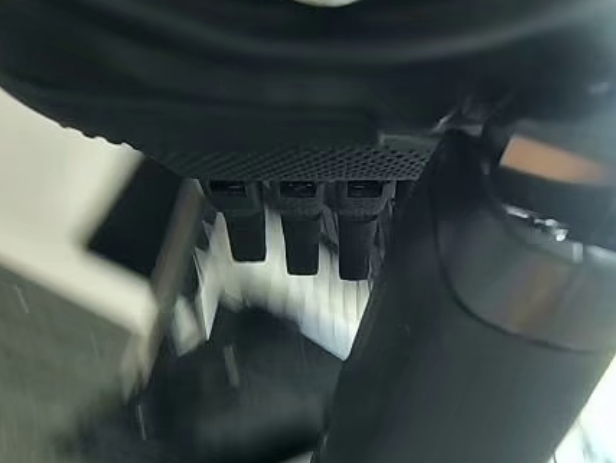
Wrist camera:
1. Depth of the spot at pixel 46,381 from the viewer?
Measured from the camera, the spot at pixel 46,381 is 63.3 cm away.
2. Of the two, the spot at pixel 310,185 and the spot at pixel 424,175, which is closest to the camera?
When the spot at pixel 310,185 and the spot at pixel 424,175 are compared by distance to the camera, the closer is the spot at pixel 424,175.
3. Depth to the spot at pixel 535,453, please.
In this image, the depth of the spot at pixel 535,453 is roughly 6.7 cm.
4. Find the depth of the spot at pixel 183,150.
The depth of the spot at pixel 183,150 is 7.0 cm.
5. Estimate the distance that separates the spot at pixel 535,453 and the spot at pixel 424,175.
Taking depth into account, the spot at pixel 535,453 and the spot at pixel 424,175 are 4.9 cm apart.
